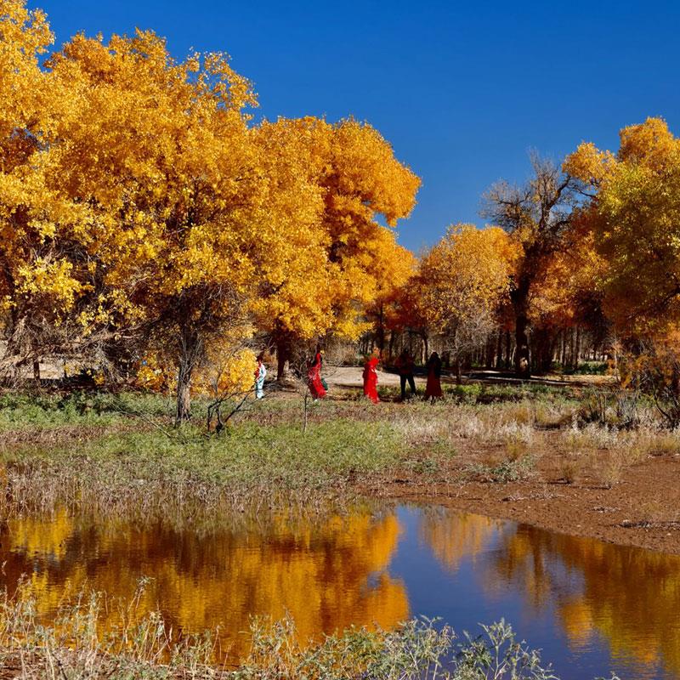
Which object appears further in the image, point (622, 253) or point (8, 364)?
point (622, 253)

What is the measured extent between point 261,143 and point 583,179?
77.6 feet

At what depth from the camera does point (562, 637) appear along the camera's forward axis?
27.5 ft

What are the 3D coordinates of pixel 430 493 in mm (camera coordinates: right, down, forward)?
(1526, 2586, 14859)

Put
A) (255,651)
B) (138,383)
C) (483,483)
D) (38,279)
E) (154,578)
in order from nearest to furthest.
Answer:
(255,651) < (154,578) < (483,483) < (38,279) < (138,383)

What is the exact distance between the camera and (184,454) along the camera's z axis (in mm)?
16141

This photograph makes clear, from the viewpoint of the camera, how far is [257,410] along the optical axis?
83.0 feet

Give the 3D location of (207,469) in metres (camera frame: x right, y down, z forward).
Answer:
(-2.24, 2.20, 14.93)

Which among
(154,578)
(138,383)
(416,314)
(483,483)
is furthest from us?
(416,314)

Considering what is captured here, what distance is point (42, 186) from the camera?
65.6 ft

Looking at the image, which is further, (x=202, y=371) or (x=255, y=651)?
(x=202, y=371)

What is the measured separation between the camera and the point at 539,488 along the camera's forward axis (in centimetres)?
1517

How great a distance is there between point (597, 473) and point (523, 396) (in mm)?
15823

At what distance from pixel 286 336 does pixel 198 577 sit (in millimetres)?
28140

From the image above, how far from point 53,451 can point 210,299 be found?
8.85 m

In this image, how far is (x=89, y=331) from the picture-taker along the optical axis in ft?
69.1

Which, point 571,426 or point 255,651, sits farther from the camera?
point 571,426

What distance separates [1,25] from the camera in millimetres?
19688

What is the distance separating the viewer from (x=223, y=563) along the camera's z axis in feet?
35.0

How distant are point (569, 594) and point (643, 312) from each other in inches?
921

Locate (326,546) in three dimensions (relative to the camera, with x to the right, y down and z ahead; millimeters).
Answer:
(-174, 2717, 11617)

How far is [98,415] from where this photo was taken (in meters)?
22.4

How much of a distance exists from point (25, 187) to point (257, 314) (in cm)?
1282
